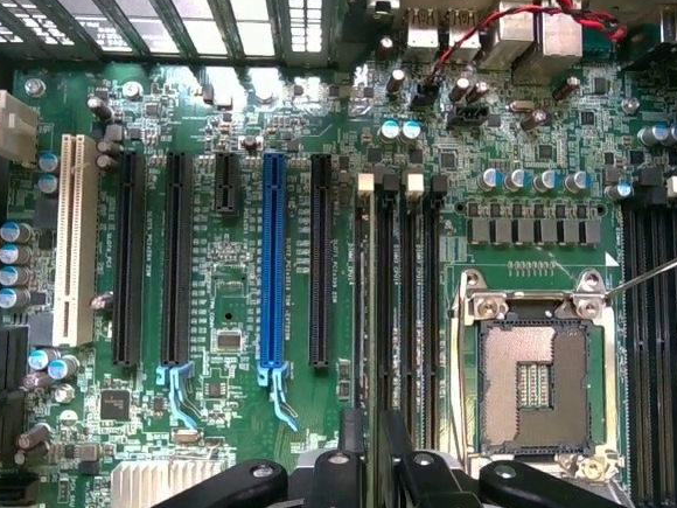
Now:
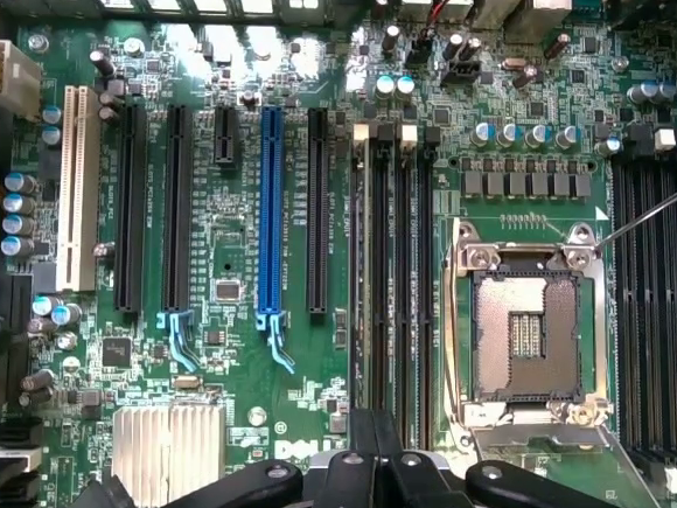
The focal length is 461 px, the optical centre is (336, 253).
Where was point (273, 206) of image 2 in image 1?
[275, 255]
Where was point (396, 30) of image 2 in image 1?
[401, 74]
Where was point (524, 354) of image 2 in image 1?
[532, 405]
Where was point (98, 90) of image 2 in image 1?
[96, 136]
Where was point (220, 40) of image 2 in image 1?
[220, 82]
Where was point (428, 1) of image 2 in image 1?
[435, 45]
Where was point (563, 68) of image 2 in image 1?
[572, 109]
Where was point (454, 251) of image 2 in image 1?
[461, 300]
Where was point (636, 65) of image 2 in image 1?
[647, 106]
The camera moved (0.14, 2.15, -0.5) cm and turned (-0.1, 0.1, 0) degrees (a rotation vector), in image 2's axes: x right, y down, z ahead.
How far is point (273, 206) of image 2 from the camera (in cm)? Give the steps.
In image 1: (275, 255)
Lens distortion: small
Without the rotation = (275, 255) rotated by (0.1, -0.1, 0) degrees = (274, 254)
Disparity in y = 254 - 206 = 48 px
Pixels from centre = 254 - 253 = 1 px
Depth = (focal length × move down - pixels from centre × move ahead) / disparity = (461 × 2.15 - 1 × (-0.5)) / 48 = (991.15 - (-0.5)) / 48 = 991.65 / 48 = 20.7 cm
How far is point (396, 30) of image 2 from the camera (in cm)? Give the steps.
In image 1: (401, 74)
Lens distortion: small
Without the rotation = (401, 74) rotated by (0.1, -0.1, 0) degrees = (400, 73)
Disparity in y = 73 - 30 = 43 px
Pixels from centre = 73 - 253 = -180 px
Depth = (focal length × move down - pixels from centre × move ahead) / disparity = (461 × 2.15 - (-180) × (-0.5)) / 43 = (991.15 - 90) / 43 = 901.15 / 43 = 21.0 cm
